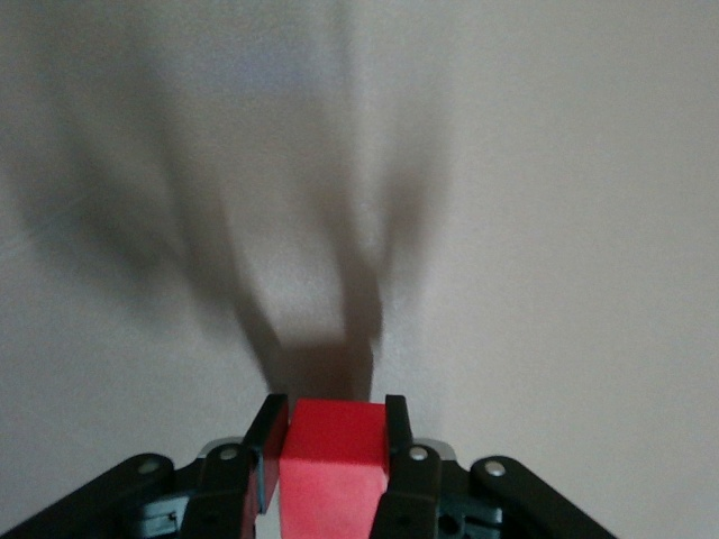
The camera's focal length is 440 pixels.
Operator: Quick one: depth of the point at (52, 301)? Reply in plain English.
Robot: Close to 15.0 cm.
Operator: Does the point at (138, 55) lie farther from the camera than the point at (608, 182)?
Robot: no
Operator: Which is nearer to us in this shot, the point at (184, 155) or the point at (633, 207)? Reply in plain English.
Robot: Closer: the point at (184, 155)
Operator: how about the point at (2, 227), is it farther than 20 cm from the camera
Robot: no
